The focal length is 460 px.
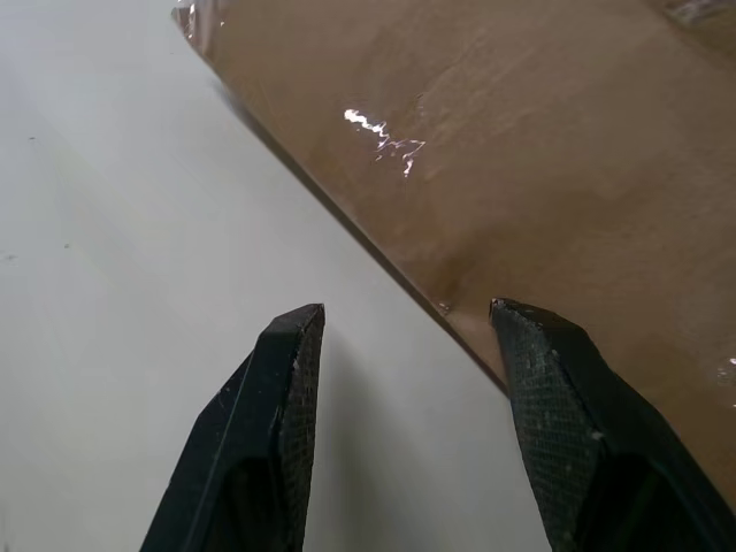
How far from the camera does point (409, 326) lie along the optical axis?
0.114 meters

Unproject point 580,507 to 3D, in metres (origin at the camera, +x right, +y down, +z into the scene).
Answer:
(0.031, 0.033, 0.063)

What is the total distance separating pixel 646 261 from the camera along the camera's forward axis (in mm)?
95

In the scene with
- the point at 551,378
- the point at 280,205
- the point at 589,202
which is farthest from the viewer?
the point at 280,205

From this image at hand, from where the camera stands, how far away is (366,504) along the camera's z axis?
0.313 ft

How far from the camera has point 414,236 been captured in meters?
0.111

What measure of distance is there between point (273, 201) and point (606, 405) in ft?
0.344

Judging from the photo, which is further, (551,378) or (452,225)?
(452,225)

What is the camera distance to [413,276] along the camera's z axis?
11.2 centimetres

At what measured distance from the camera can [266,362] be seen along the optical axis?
0.073 metres

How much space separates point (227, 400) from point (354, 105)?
85 millimetres

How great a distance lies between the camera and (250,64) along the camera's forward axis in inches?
5.40

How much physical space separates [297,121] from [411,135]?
35 millimetres

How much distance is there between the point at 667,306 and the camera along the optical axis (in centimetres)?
9.3

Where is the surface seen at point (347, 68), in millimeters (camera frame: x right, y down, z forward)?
(-4, -56, 121)

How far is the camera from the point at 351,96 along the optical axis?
0.396ft

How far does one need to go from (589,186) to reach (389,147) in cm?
4.8

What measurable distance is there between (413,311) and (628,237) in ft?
0.166

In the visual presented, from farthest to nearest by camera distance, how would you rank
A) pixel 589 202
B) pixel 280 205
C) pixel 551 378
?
pixel 280 205
pixel 589 202
pixel 551 378

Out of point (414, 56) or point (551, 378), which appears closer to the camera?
point (551, 378)

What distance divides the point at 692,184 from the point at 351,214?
0.253 feet

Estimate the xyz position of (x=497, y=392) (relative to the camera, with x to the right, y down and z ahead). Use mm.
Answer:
(31, 27, 105)
